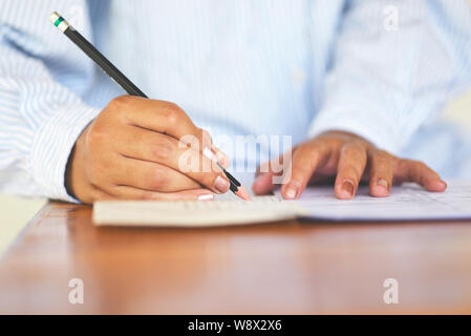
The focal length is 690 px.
1. Tell me how wide the black pencil seen at (121, 79) is. In inches, please.
0.2 inches.
2. Please tell me how long the black pencil seen at (121, 79) is.
[A] 12.6 inches [B] 6.9 inches
[B] 6.9 inches
3. please estimate depth for the black pencil seen at (121, 79)
[A] 9.2 inches [B] 17.6 inches
[B] 17.6 inches
